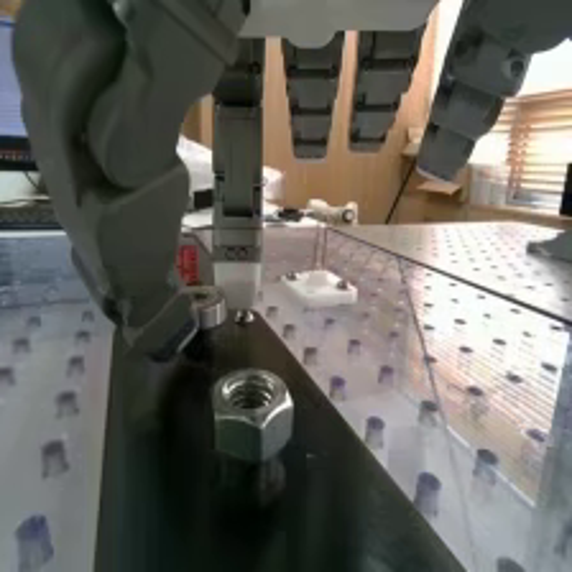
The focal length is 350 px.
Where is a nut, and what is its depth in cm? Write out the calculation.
Pixel: (264, 412)
Endpoints: (215, 416), (292, 416)
Size in pixels = 292 - 215 = 77 px
Actual size ≈ 1.7 cm
Distance from the camera = focal length * actual size / size in pixels = 350 * 1.7 / 77 = 7.7 cm
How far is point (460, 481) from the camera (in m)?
0.100
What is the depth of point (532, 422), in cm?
12.4
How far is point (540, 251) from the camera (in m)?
0.386
